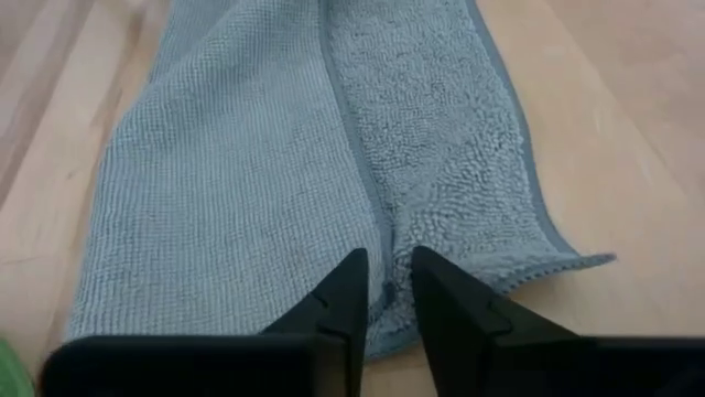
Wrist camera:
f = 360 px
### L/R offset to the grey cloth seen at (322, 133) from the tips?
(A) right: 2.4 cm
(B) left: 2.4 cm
B

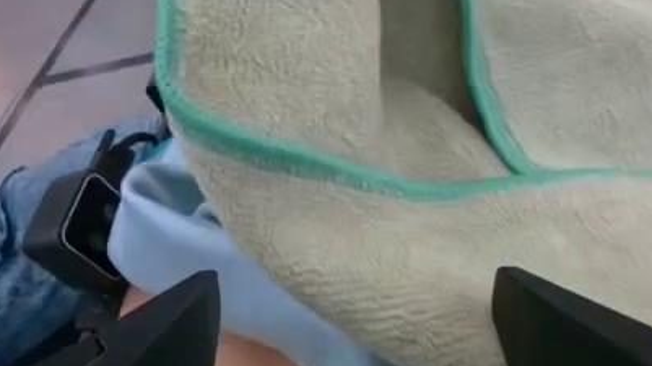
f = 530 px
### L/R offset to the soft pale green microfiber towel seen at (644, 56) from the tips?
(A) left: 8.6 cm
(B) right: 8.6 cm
B

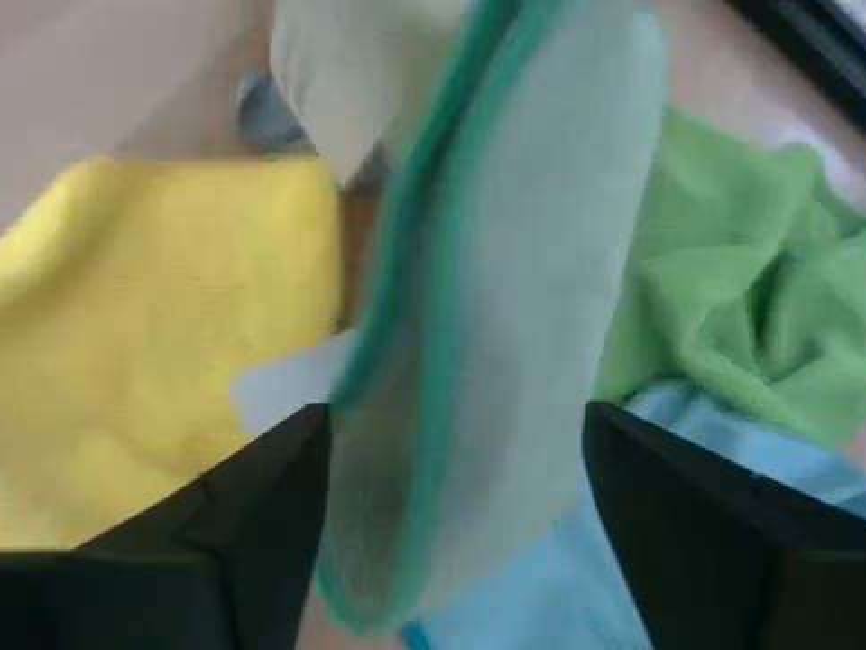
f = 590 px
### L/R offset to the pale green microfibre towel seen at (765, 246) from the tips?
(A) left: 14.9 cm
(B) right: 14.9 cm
B

